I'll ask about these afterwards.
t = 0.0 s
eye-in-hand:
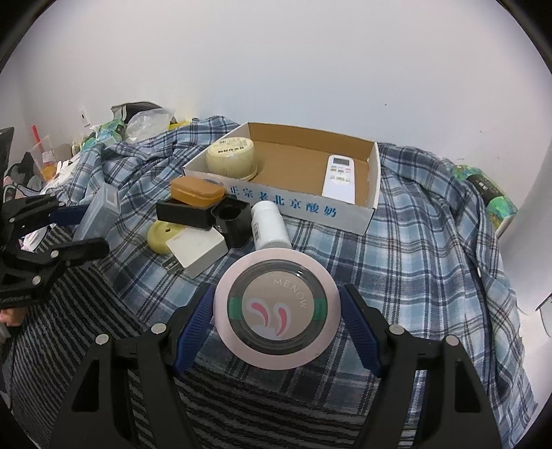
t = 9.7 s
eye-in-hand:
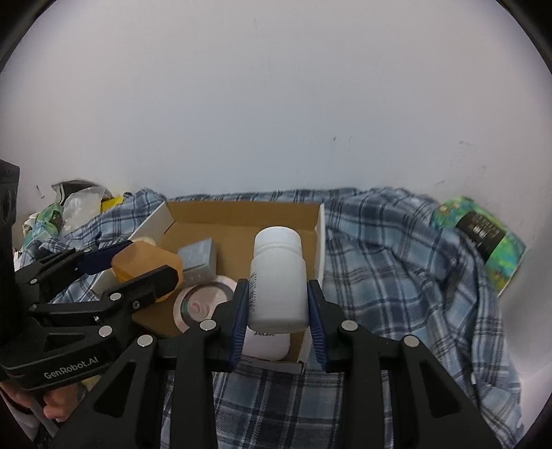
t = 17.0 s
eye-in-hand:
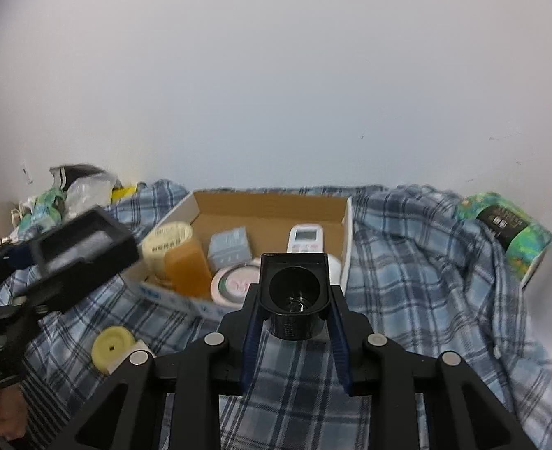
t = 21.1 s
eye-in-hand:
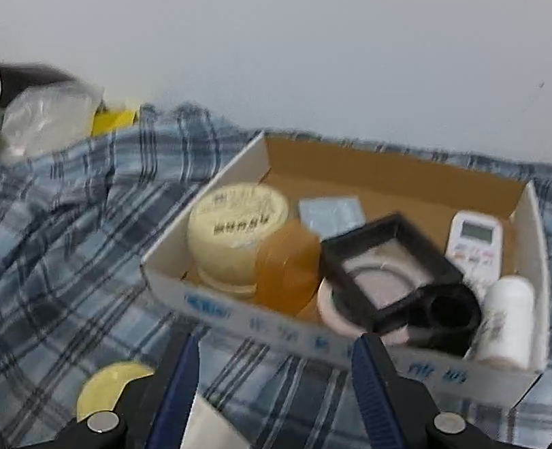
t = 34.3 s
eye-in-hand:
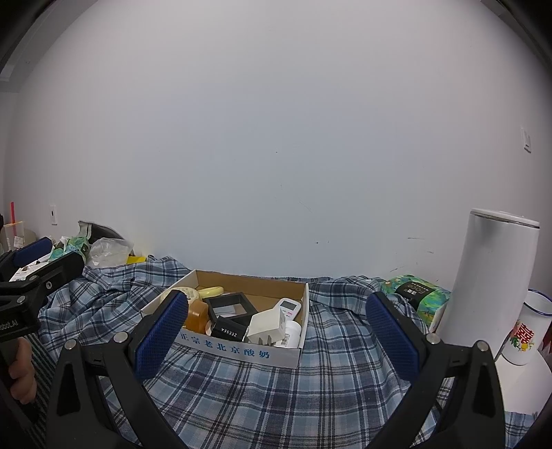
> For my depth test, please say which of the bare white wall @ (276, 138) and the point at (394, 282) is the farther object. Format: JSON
{"estimate": "bare white wall @ (276, 138)"}
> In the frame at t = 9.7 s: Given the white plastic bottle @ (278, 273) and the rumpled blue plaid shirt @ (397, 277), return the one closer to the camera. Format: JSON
{"estimate": "white plastic bottle"}
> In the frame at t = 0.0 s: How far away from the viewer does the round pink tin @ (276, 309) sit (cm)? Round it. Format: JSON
{"estimate_cm": 11}
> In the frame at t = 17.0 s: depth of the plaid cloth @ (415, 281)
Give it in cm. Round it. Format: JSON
{"estimate_cm": 23}
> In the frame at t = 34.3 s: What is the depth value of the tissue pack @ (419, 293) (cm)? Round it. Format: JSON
{"estimate_cm": 29}
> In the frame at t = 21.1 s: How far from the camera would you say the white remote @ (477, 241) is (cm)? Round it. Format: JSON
{"estimate_cm": 28}
